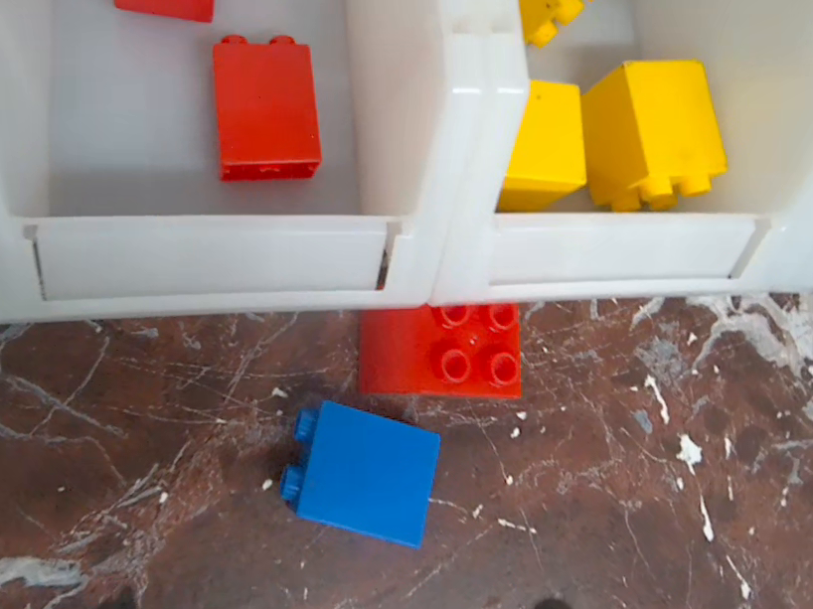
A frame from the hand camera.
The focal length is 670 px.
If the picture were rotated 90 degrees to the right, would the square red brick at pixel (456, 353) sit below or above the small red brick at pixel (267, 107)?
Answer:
below
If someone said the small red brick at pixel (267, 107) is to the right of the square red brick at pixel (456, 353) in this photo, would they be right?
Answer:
no
